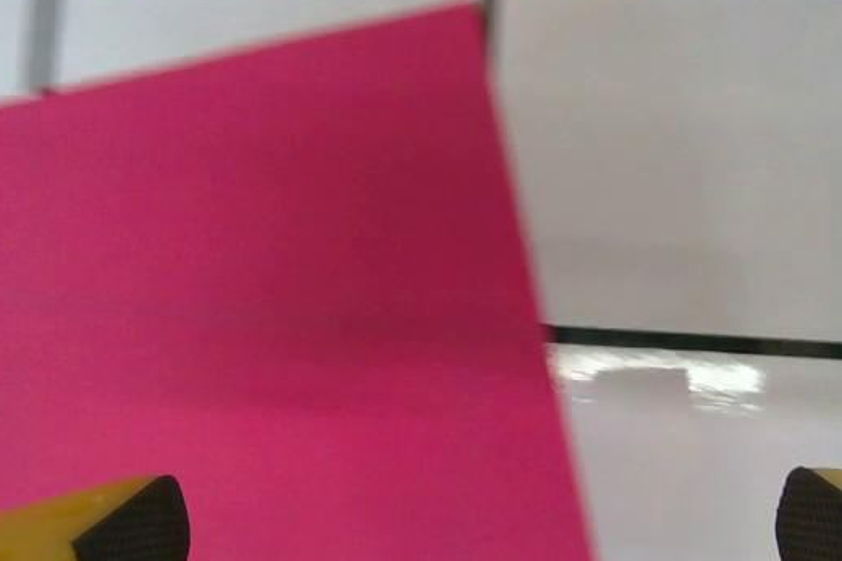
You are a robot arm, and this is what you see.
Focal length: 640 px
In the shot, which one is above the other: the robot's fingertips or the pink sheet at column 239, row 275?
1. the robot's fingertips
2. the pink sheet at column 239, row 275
2.

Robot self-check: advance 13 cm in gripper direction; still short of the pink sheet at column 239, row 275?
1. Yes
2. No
2.

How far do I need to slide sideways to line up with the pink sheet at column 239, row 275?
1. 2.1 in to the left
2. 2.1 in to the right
1.

